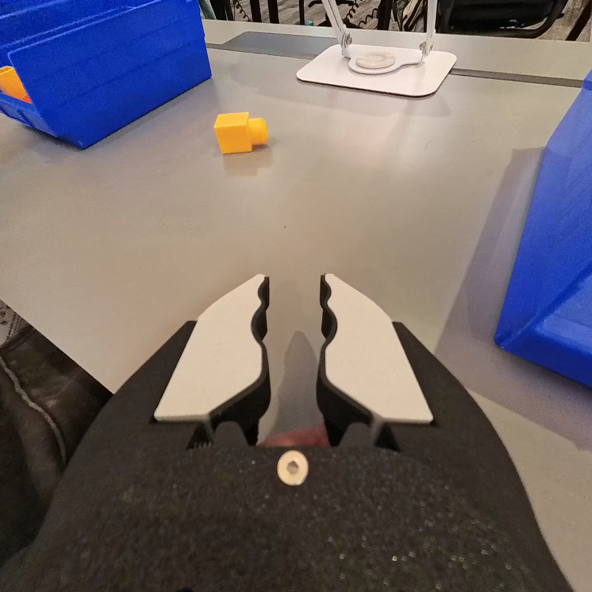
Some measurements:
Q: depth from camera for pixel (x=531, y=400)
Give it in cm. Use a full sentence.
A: Pixel (x=531, y=400) is at a depth of 14.6 cm.
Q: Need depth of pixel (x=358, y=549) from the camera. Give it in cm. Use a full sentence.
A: The distance from the camera to pixel (x=358, y=549) is 4.0 cm.
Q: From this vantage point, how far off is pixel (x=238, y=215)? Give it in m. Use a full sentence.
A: The distance between the lens and pixel (x=238, y=215) is 0.252 m.
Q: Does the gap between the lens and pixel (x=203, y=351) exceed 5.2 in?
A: no
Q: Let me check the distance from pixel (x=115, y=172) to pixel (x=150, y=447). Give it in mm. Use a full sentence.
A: The direct distance between pixel (x=115, y=172) and pixel (x=150, y=447) works out to 371 mm.
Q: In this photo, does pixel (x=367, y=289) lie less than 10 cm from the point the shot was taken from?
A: no
